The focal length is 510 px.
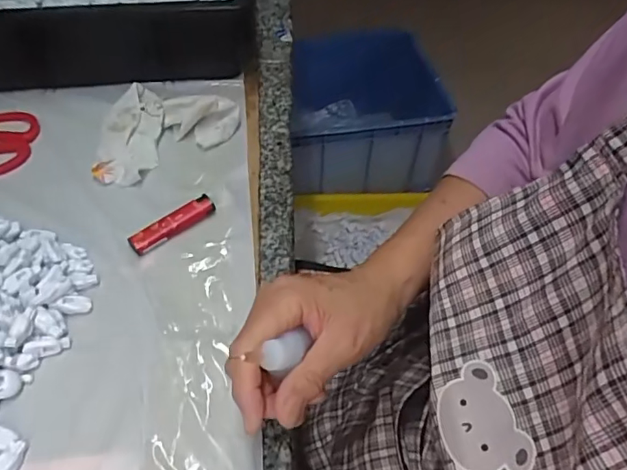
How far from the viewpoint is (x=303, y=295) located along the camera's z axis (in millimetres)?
291

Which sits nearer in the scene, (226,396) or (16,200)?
(226,396)

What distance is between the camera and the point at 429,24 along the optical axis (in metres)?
1.367

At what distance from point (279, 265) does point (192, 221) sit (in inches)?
3.26

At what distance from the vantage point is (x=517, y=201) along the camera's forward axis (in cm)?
27.0

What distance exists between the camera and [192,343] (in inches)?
14.20

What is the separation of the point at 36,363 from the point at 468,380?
283 millimetres

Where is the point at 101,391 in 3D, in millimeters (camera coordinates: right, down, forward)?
(-143, 105, 340)

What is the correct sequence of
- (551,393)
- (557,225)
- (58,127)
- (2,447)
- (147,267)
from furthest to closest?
1. (58,127)
2. (147,267)
3. (2,447)
4. (557,225)
5. (551,393)

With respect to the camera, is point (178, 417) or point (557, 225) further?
point (178, 417)

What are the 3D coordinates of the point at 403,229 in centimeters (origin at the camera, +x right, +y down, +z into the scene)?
(6.4, -0.4, 36.9)

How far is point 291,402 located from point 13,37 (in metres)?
0.478

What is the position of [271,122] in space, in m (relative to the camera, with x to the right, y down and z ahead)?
(-0.045, -0.119, 0.540)

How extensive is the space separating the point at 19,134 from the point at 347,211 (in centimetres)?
101.6

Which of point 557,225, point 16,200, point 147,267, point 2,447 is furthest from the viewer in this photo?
point 16,200

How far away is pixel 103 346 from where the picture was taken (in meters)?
0.363

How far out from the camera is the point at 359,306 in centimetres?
30.2

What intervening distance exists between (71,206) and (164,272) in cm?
11.4

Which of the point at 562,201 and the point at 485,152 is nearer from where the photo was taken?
the point at 562,201

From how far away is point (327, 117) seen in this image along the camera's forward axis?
172.0cm

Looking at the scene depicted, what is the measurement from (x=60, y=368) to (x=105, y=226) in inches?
4.98

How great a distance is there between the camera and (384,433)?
1.261 ft

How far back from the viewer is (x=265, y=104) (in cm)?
56.0
